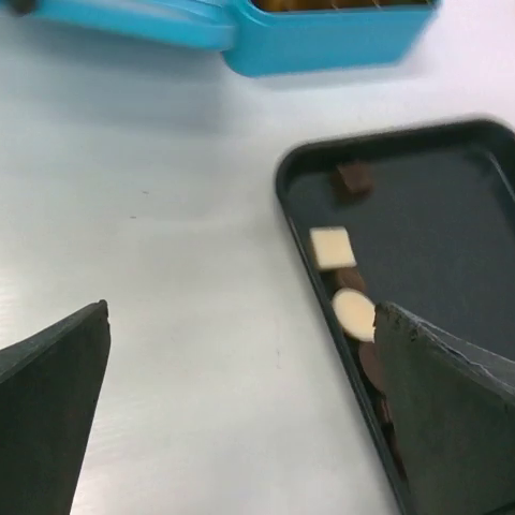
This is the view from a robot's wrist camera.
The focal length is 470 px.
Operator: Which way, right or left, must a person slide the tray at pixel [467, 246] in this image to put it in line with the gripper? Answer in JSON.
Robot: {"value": "left"}
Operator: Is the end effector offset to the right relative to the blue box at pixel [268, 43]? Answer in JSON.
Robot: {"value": false}
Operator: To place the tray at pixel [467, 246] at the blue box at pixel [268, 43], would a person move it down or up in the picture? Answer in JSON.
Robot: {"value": "up"}
